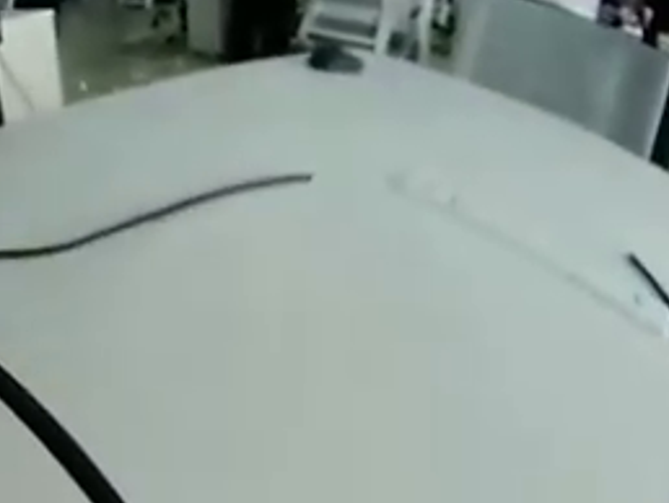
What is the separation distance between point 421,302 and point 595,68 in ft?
2.82

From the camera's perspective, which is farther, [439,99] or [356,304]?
[439,99]

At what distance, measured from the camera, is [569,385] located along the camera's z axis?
1.100ft

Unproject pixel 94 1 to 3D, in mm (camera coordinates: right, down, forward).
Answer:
(-1973, -2422, 4380)

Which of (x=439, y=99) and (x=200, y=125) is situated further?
(x=439, y=99)

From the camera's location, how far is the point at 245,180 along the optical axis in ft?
1.68

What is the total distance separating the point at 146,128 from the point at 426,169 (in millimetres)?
322

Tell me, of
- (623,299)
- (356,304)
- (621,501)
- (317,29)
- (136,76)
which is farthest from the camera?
(136,76)

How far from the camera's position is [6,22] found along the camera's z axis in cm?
156.9

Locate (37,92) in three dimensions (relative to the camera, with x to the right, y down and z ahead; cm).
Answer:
(-103.8, -64.5, 177.6)

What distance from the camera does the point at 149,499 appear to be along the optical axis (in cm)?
21.7

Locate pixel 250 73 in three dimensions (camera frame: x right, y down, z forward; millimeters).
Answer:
(-123, -299, 884)

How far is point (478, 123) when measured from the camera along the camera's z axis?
0.81m

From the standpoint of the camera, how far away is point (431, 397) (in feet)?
1.00

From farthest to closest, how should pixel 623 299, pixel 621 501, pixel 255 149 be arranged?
1. pixel 255 149
2. pixel 623 299
3. pixel 621 501

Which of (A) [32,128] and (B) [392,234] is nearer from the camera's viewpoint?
(B) [392,234]

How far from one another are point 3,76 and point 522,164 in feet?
5.63

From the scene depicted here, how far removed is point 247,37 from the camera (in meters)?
3.60

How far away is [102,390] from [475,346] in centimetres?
23.4

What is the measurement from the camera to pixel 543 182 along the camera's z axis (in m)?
0.64

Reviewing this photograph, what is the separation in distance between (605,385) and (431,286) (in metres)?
0.15

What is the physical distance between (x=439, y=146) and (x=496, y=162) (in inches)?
2.91

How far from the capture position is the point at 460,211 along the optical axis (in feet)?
1.71
